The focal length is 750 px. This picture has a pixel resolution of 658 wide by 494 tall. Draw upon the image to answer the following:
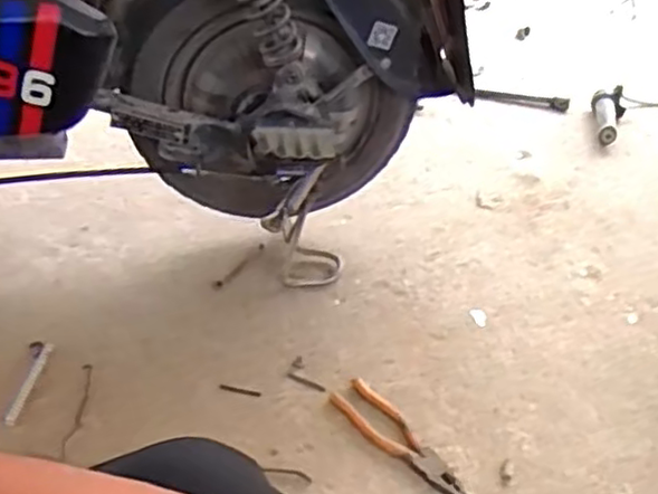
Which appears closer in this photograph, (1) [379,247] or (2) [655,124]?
(1) [379,247]

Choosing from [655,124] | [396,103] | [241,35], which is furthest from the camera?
[655,124]

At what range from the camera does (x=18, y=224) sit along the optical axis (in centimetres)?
100.5

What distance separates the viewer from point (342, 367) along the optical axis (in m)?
0.881

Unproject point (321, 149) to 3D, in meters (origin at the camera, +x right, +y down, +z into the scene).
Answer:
(-0.008, -0.101, 0.783)

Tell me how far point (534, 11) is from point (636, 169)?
0.503 metres

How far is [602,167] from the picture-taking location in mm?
1201

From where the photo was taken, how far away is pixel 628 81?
1.362m

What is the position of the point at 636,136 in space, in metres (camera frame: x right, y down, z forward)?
(0.525, -0.188, 1.263)

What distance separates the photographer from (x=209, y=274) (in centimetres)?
96.1

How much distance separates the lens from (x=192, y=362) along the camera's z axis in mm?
882

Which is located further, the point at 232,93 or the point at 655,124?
the point at 655,124

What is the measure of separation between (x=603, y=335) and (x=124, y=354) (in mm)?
597

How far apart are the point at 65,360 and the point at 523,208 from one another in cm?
66.6

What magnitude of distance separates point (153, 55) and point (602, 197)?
70.7cm

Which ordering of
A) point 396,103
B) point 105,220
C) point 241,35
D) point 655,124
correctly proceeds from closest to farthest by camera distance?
point 241,35, point 396,103, point 105,220, point 655,124

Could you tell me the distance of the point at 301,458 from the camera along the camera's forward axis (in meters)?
0.805

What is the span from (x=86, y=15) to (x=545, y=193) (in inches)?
27.91

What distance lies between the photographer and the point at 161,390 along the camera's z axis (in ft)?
2.792

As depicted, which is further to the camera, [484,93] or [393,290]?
[484,93]

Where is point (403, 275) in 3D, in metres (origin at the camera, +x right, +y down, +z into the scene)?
(0.101, 0.039, 0.999)

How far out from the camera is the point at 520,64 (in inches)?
56.12

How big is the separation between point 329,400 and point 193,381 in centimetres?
15.7
